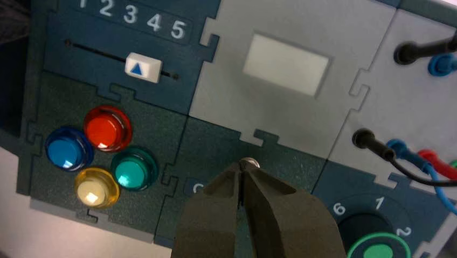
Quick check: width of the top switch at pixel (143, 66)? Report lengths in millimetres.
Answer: 14 millimetres
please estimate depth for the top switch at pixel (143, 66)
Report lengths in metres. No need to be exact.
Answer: 0.13 metres
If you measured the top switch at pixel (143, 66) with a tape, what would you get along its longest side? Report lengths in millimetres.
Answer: 20 millimetres
